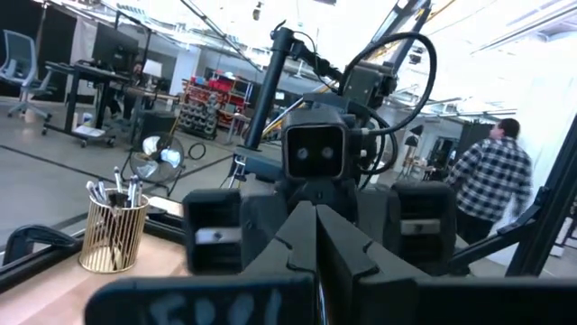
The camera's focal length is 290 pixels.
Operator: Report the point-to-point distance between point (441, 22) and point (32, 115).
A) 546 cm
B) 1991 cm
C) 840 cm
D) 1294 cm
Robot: A
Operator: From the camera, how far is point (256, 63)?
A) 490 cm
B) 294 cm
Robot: A
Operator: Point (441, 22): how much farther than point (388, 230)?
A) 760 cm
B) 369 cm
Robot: B
